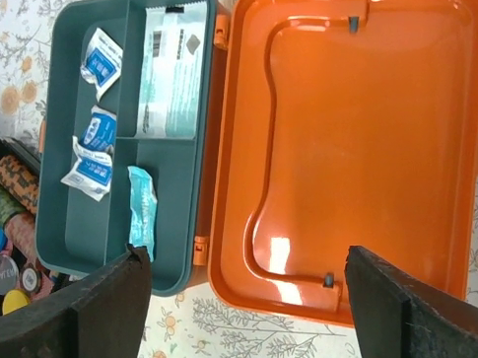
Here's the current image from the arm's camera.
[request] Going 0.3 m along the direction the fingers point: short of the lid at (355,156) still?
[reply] No.
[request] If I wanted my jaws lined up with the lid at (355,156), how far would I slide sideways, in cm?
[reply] right 7.0
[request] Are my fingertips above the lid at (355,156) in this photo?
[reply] No.
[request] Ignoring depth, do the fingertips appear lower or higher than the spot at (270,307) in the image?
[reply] Higher.
